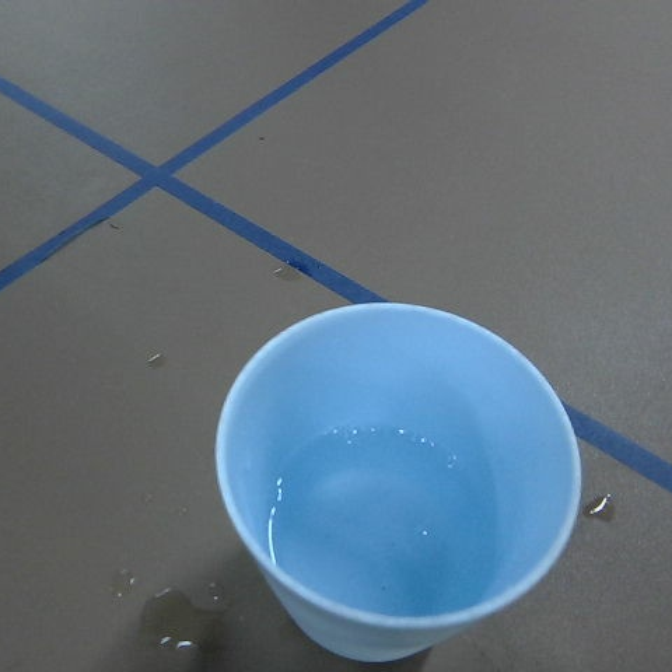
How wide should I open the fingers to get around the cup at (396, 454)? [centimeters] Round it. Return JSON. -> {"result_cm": 8}
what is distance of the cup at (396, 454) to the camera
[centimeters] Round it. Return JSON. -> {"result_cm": 20}
